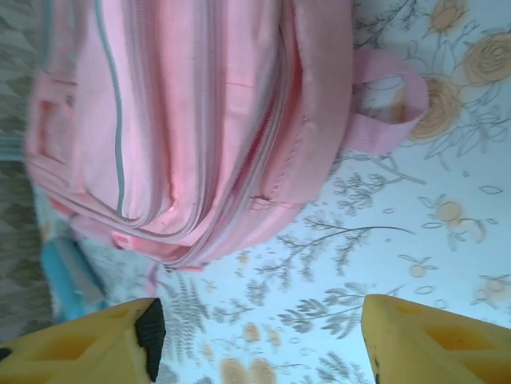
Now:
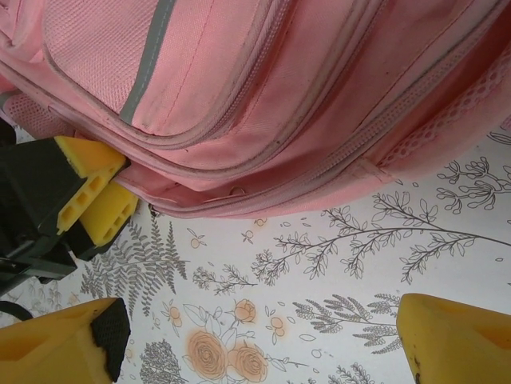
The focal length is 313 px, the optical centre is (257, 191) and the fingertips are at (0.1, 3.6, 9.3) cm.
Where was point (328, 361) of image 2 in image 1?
[312, 355]
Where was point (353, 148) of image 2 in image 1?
[242, 193]
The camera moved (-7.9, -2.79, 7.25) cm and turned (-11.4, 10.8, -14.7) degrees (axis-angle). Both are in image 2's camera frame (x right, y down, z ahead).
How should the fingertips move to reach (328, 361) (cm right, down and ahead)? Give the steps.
In image 1: (312, 355)
Lens distortion: small
With the camera's turn undone = (312, 355) rotated by (11.4, -10.8, 14.7) degrees = (219, 283)
Disparity in x = 219 - 328 = -109 px
Pixels from centre = 219 - 257 = -38 px
Depth = (focal length * move right - pixels from centre * move ahead) / disparity = (313 * (-7.9) - (-38) * 7.25) / (-109) = (-2472.7 - (-275.5)) / (-109) = -2197.2 / (-109) = 20.2 cm
Right of the camera = (x - centre x) * depth / focal length = (328 - 257) * 20.2 / 313 = 4.6 cm
Down from the camera = (y - centre y) * depth / focal length = (361 - 191) * 20.2 / 313 = 11.0 cm
Offset = (right, down, depth) - fingertips = (4.6, 11.0, 20.2) - (0.1, 3.6, 9.3) = (4.5, 7.4, 10.9) cm
Between the fingers? no
